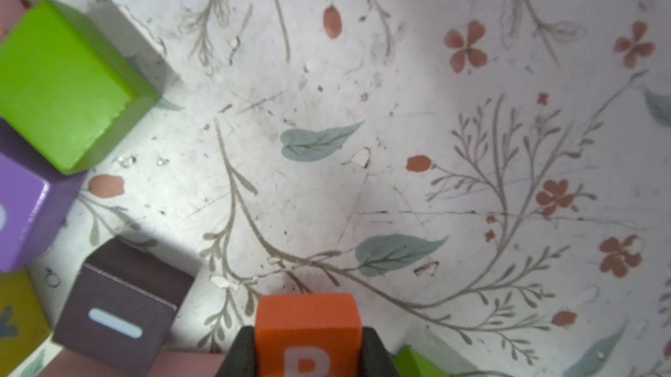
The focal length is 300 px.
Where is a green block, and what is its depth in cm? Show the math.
Pixel: (57, 81)
Endpoints: (20, 133), (107, 41)
Size in pixels = sqrt((107 - 20)^2 + (133 - 41)^2) = 127 px
Actual size ≈ 3.1 cm
Distance = focal length * actual size / size in pixels = 300 * 3.1 / 127 = 7.3 cm
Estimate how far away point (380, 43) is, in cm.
9.2
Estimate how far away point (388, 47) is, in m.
0.09
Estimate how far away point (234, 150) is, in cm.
9.7
